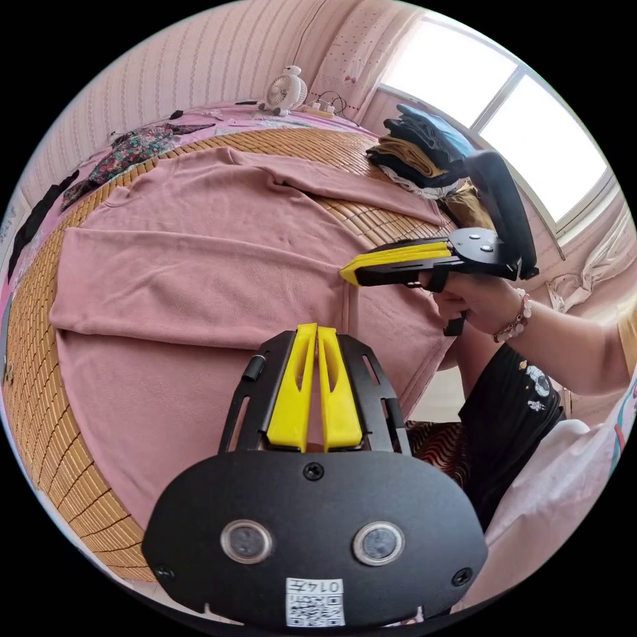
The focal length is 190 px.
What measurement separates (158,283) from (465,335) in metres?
0.56

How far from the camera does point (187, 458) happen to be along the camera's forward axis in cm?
12.9

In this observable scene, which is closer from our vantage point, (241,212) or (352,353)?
(352,353)

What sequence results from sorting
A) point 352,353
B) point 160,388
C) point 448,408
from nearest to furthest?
1. point 352,353
2. point 160,388
3. point 448,408

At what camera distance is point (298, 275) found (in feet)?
0.75

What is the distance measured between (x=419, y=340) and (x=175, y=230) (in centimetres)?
41.1

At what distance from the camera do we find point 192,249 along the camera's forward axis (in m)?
0.20

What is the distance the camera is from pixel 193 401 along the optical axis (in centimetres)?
15.3

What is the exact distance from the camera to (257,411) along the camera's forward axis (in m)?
0.07

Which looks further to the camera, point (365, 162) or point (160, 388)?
point (365, 162)

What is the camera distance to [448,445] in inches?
11.99

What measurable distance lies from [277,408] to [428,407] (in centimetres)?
131.7

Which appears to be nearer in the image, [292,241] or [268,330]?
[268,330]

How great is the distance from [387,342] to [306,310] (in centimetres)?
11.6

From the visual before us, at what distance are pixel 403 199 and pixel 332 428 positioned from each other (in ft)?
1.82

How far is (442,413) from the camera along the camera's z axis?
3.438ft

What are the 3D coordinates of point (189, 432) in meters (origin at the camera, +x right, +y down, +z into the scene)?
(-0.133, 0.110, 0.140)

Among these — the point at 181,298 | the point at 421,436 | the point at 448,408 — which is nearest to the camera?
the point at 181,298

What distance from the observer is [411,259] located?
0.479 feet

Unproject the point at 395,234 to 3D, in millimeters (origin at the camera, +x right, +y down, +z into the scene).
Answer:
(151, -184, 342)

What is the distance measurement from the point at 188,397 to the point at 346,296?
0.21 meters

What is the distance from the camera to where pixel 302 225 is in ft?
0.90

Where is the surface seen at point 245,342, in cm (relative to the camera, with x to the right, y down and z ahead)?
(-7.8, 1.9, 18.1)
